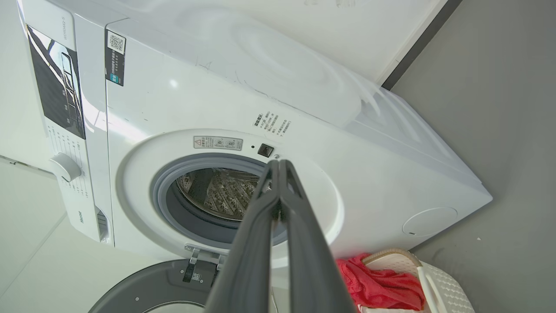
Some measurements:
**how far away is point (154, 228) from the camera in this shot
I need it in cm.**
54.2 cm

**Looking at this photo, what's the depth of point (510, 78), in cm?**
47.2 cm

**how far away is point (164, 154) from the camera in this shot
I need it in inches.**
15.0 in

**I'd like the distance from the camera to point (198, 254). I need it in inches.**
23.1 in

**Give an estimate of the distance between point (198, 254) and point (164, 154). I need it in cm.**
34.5 cm

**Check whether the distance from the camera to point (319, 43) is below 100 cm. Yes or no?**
yes

